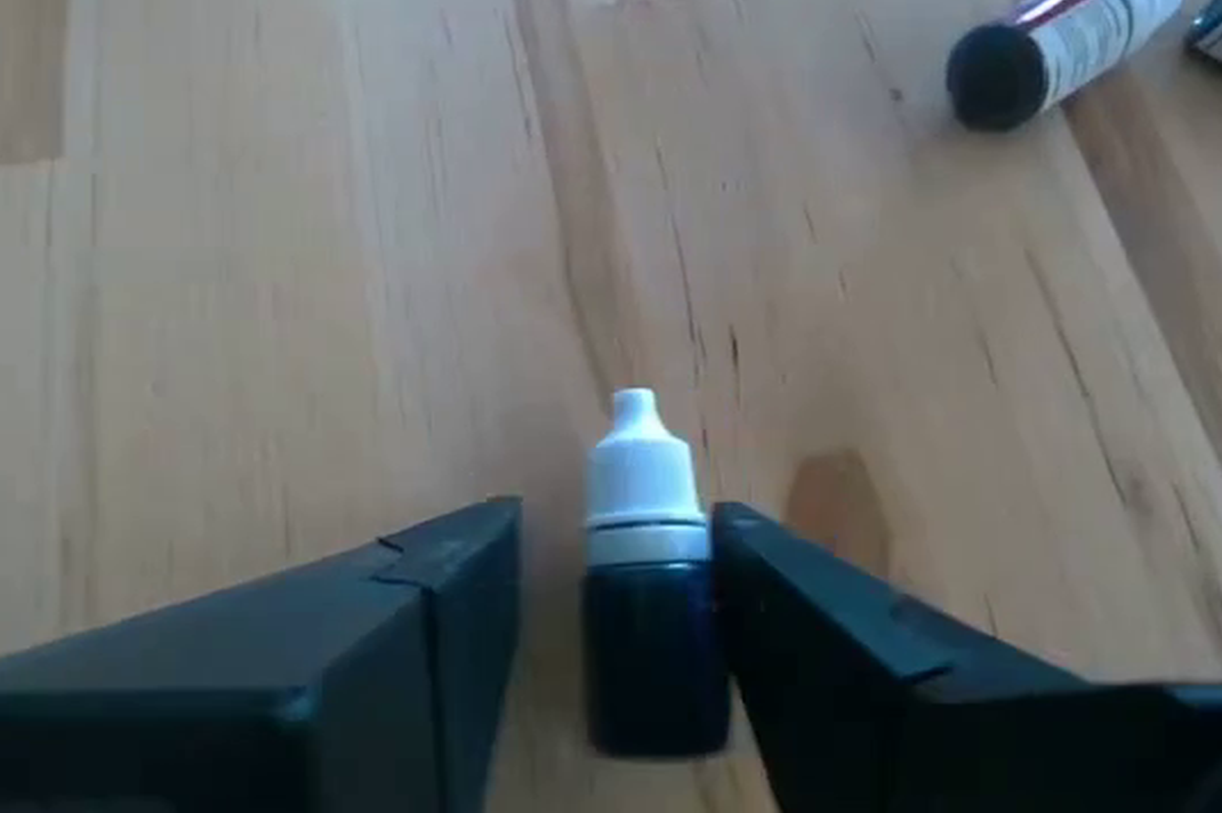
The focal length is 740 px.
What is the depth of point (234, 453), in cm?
10.7
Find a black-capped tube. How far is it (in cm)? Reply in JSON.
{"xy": [1065, 44], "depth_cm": 11.9}
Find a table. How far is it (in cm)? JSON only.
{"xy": [156, 291], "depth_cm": 11.2}
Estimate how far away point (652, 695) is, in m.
0.084
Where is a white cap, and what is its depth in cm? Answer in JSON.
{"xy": [640, 476], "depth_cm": 9.1}
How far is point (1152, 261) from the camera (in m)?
0.126
